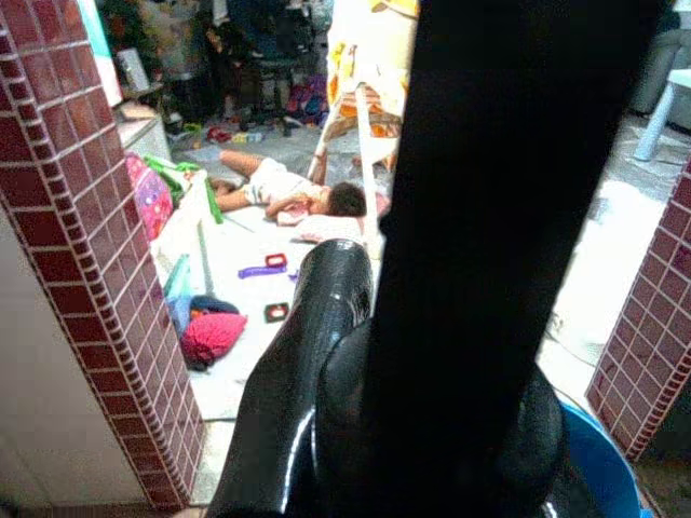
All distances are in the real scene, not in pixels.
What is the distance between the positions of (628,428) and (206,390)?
89.5 cm

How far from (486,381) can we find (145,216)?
34.51 inches

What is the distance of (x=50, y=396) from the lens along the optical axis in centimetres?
63.8

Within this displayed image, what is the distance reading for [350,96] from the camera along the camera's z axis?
4.953 feet

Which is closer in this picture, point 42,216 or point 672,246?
point 42,216

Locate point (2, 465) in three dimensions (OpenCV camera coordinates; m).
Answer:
(-0.577, 0.347, 0.729)

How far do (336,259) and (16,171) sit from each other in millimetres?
500

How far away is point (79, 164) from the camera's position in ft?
1.64

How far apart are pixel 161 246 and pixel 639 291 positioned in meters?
0.91

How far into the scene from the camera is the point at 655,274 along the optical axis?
762mm

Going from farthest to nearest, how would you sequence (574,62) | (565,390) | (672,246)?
(565,390), (672,246), (574,62)

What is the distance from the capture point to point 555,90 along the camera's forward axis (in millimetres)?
45

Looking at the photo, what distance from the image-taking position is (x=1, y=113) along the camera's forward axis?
419mm

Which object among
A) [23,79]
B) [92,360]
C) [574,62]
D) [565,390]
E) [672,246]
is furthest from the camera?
[565,390]

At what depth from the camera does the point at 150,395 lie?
2.182ft

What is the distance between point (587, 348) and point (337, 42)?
118.8 centimetres

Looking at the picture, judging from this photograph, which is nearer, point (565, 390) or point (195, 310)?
point (565, 390)

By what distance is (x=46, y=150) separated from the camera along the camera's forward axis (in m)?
0.45

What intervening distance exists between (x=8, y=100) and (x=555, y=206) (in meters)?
0.53

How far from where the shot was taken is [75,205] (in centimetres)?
49.0

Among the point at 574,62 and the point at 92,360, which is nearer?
the point at 574,62

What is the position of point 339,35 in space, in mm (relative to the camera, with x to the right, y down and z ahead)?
(-31, -743, 1450)

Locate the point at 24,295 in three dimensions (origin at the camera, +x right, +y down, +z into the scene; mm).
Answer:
(-401, 46, 537)
